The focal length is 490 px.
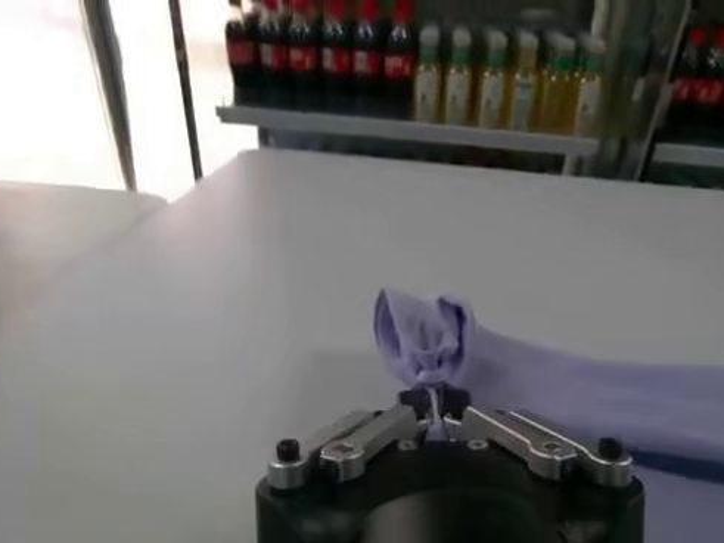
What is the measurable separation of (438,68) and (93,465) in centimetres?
106.1

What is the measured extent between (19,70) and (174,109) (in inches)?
21.38

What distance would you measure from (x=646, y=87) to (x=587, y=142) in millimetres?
169

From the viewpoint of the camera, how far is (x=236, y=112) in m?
1.191

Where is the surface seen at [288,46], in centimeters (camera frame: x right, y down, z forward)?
(-16.3, -50.5, 111.7)

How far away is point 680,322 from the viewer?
0.343 metres

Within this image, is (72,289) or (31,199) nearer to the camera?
(72,289)

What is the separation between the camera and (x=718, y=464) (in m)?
0.232

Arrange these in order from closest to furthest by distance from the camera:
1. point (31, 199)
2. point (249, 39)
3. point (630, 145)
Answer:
point (31, 199) → point (630, 145) → point (249, 39)

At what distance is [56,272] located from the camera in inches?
15.28

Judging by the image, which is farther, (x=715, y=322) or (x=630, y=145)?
(x=630, y=145)

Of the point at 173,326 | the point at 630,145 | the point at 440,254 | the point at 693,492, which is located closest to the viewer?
the point at 693,492

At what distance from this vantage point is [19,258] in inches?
15.91

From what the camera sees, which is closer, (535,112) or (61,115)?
(535,112)

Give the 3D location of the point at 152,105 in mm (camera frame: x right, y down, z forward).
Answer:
(-782, -622, 1904)

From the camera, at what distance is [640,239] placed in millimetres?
463

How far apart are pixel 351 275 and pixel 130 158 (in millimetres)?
1880

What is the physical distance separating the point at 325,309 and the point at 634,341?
0.721 feet

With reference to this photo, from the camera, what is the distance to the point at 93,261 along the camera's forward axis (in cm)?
40.3

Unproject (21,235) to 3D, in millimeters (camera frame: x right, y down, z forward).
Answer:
(-289, -30, 438)

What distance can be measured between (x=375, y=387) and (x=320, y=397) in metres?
0.032

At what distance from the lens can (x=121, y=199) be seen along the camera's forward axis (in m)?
0.509

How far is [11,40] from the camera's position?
1.827 m
